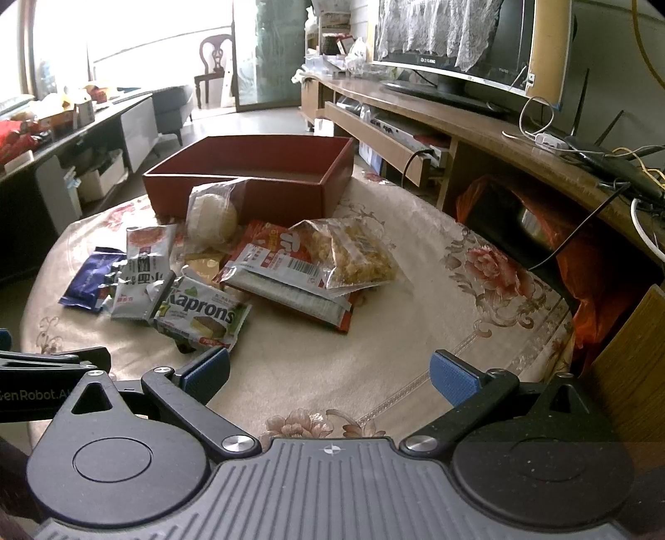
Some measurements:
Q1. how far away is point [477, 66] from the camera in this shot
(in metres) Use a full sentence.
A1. From where the picture was taken, point [477, 66] is about 0.52 m away.

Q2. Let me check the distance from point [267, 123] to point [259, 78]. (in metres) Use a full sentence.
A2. A straight line from point [267, 123] to point [259, 78] would be 0.79 m long.

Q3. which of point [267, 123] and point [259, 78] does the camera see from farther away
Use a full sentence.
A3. From the camera's viewpoint, the farther of point [267, 123] and point [259, 78] is point [259, 78].

